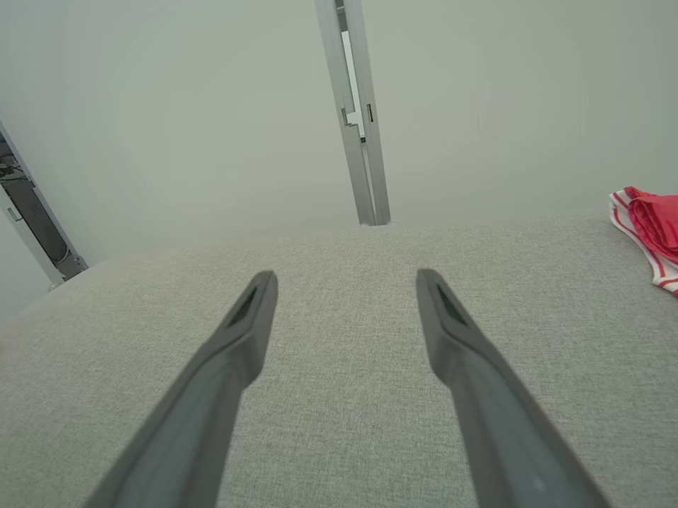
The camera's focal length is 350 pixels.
1. Compute the norm of the vector from the spot at (x=44, y=55) to the spot at (x=632, y=299). Use cm. Answer in JSON.
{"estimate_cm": 123.4}
2. How far is the spot at (x=82, y=367) located from the spot at (x=489, y=225) in cm? Answer in JSON.
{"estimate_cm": 48.0}
3. does the camera sit more than 30cm from the spot at (x=549, y=397)
Answer in JSON.
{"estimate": false}
4. Compare the depth of the spot at (x=489, y=225) and the spot at (x=82, y=367); which is closer to the camera? Answer in JSON.
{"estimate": "spot at (x=82, y=367)"}
5. Figure out whether the spot at (x=632, y=299) or the spot at (x=317, y=480) is nearer the camera. Answer in JSON.
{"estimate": "spot at (x=317, y=480)"}
6. What's the depth to the spot at (x=63, y=121) in cm? Answer in JSON.
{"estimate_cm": 90.7}
